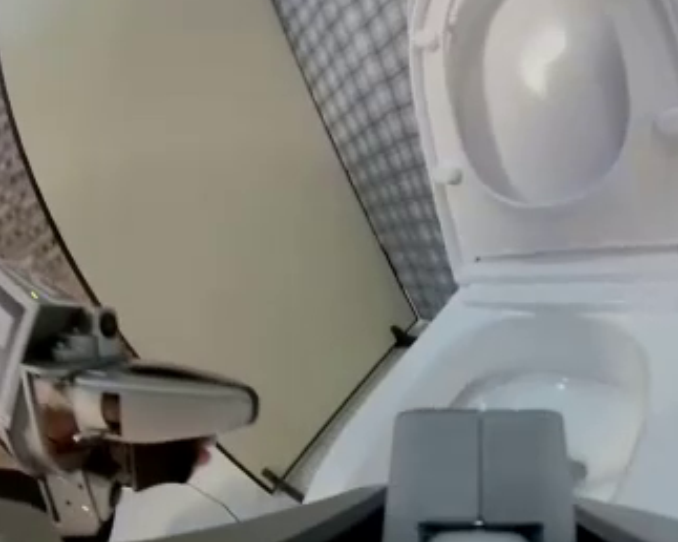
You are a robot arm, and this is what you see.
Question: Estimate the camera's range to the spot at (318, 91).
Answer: The spot at (318, 91) sits about 110.7cm away.

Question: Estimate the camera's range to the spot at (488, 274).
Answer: The spot at (488, 274) sits about 43.4cm away.

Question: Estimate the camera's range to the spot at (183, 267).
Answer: The spot at (183, 267) sits about 93.6cm away.

